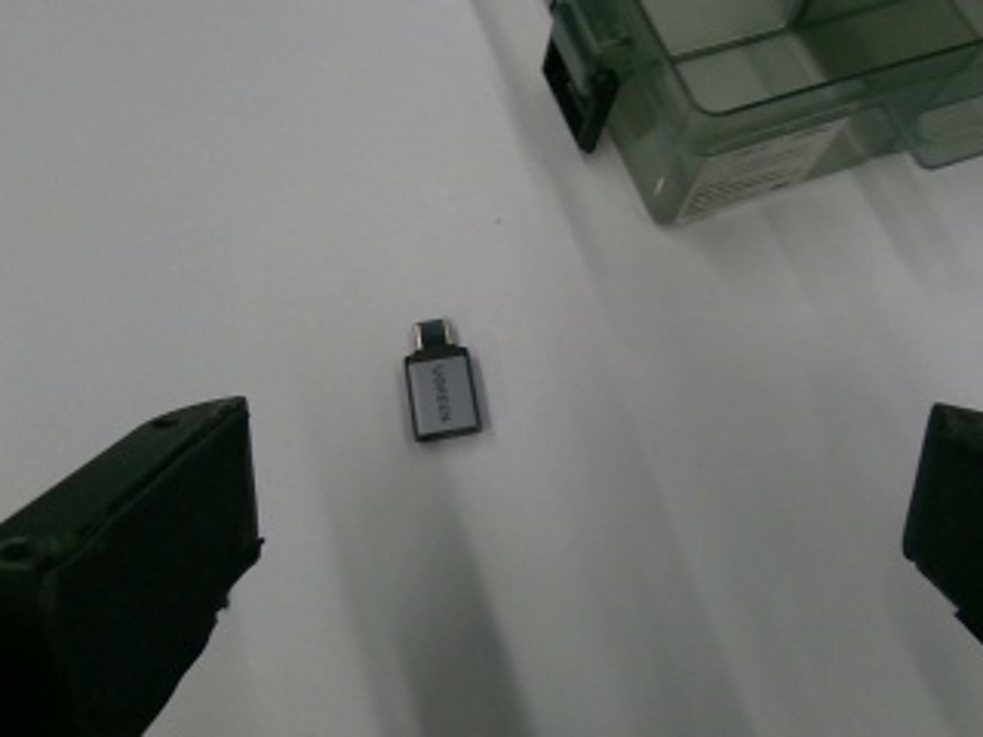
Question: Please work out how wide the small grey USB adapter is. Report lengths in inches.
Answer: 0.6 inches wide.

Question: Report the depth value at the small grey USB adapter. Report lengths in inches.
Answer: Its depth is about 5.7 inches.

